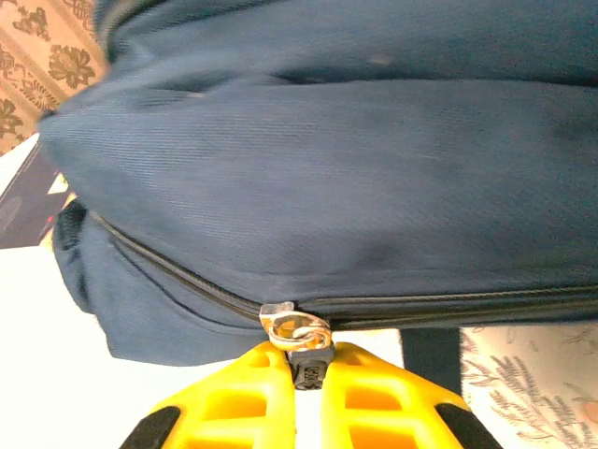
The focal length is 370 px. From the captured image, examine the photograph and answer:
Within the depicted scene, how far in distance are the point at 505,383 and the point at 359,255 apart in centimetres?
21.1

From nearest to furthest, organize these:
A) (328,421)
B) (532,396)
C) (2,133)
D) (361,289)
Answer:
1. (328,421)
2. (361,289)
3. (532,396)
4. (2,133)

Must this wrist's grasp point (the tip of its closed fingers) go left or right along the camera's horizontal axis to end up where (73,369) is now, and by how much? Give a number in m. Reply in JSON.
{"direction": "left", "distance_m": 0.197}

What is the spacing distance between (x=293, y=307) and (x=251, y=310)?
11 millimetres

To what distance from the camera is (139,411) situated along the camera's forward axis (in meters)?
0.28

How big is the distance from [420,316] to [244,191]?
0.05 m

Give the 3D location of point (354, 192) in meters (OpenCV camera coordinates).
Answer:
(0.010, -0.006, 0.072)

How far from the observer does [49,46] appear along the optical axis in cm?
56.2

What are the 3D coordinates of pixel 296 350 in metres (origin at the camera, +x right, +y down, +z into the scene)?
(-0.001, 0.028, 0.081)

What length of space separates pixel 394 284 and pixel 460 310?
1.6 cm

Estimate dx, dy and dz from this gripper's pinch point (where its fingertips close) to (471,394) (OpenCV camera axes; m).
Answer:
(0.105, 0.071, 0.133)

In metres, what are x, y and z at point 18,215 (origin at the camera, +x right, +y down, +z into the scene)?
(-0.353, -0.011, 0.448)

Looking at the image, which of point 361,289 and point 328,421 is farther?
point 361,289

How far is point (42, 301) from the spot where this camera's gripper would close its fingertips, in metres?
0.38

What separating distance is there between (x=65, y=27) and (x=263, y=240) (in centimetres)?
67.9

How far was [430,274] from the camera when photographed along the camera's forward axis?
0.08m

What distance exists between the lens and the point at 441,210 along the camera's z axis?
69 mm

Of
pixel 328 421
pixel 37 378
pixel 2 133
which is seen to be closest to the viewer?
pixel 328 421

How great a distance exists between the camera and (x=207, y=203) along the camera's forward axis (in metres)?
0.08

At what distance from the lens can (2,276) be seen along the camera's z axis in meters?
0.40

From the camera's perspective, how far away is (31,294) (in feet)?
1.21

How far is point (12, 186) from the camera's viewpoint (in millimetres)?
484

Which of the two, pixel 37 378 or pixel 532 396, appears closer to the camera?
pixel 532 396

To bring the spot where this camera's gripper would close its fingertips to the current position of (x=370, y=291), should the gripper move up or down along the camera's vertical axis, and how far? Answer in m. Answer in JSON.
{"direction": "up", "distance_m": 0.021}

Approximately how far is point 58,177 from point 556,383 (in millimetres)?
554

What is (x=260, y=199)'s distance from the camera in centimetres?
7.6

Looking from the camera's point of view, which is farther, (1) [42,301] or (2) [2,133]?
(2) [2,133]
